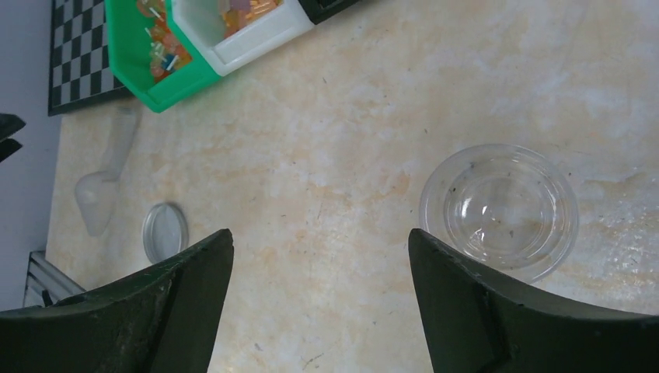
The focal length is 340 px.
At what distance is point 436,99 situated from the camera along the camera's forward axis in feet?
0.873

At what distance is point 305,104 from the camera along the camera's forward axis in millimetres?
333

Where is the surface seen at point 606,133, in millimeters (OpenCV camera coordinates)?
(175, -35, 209)

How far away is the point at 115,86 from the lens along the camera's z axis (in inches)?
19.19

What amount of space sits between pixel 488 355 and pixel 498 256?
18.4 cm

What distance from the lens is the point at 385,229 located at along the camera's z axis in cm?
28.5

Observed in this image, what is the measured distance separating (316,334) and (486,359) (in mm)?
264

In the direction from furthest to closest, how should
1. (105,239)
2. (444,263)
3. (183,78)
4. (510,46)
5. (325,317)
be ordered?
(105,239) → (183,78) → (325,317) → (510,46) → (444,263)

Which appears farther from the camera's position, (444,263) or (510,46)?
(510,46)

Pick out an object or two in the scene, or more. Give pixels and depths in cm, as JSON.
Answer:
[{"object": "cup", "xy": [500, 210], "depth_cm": 24.0}, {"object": "scoop", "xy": [105, 183], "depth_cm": 53.5}]

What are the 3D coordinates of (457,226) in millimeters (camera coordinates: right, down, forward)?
(97, 29, 254)

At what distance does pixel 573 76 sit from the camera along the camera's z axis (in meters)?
0.220

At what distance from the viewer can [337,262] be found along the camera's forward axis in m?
0.308

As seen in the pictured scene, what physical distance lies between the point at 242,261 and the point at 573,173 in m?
0.311

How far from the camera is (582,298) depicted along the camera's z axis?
213 millimetres

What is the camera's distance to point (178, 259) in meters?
0.103

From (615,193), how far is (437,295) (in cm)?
17.5

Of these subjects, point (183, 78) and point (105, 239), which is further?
point (105, 239)
